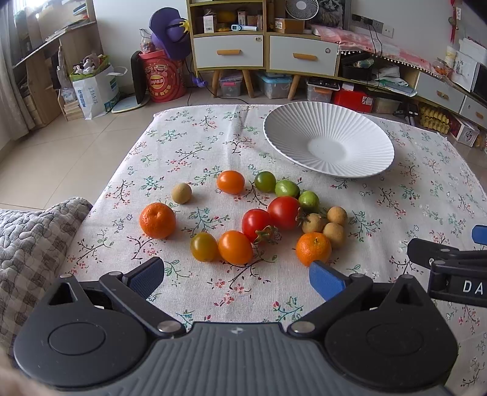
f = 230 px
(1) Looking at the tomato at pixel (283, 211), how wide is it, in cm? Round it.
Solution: Just about 3cm.
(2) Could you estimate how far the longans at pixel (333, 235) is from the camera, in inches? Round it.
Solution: Approximately 9in.
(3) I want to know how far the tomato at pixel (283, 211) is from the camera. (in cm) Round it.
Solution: Approximately 24cm.
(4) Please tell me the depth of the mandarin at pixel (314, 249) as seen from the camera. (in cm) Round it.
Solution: Approximately 21cm.
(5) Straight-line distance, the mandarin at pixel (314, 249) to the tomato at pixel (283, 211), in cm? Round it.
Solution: Somewhere around 5cm.
